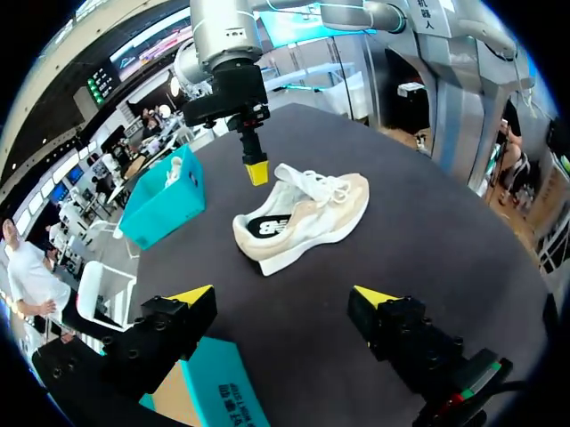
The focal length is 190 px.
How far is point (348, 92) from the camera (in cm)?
161.6
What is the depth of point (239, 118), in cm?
21.8
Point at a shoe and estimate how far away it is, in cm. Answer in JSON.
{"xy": [303, 218], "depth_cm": 29.7}
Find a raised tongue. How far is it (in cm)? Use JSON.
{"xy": [287, 173], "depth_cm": 28.5}
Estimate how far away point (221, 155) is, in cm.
80.8
